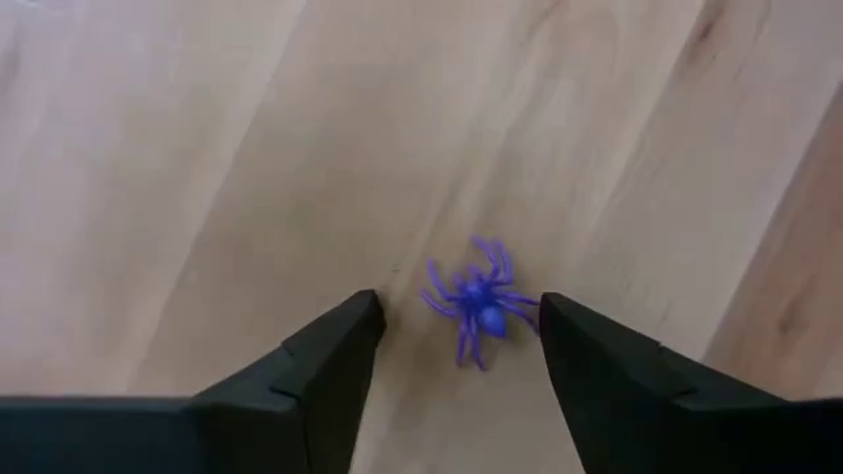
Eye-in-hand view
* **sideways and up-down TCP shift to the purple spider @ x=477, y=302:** right: 3 mm / up: 5 mm
